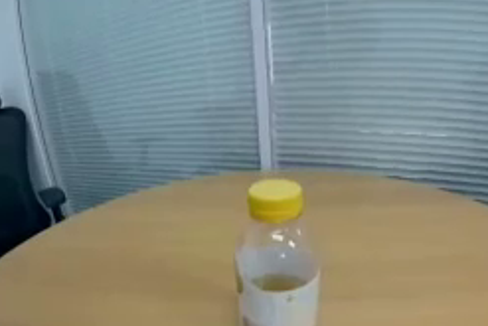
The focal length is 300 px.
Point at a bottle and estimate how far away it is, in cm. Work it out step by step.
Pixel: (277, 267)
Edge pixels: (235, 265), (314, 258)
Size in the image = √((314 − 235)² + (265 − 258)²) = 79 px
Real size ≈ 6.2 cm
Depth = focal length × real size / size in the image = 300 × 6.2 / 79 = 23.5 cm
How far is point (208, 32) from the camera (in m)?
0.80
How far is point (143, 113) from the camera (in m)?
1.00
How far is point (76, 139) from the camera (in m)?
1.20
